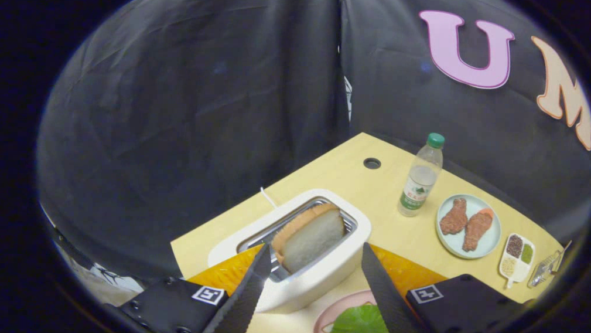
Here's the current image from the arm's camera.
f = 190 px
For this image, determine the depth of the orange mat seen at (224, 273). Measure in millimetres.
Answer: 92 millimetres
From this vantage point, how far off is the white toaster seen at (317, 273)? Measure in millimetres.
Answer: 175 millimetres
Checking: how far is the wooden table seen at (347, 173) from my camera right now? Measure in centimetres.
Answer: 54.1 centimetres
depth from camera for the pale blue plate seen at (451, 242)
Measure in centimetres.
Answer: 28.8 centimetres
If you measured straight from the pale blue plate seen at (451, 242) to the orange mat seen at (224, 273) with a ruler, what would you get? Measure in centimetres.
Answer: 44.9 centimetres
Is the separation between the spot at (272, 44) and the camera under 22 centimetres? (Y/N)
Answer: N
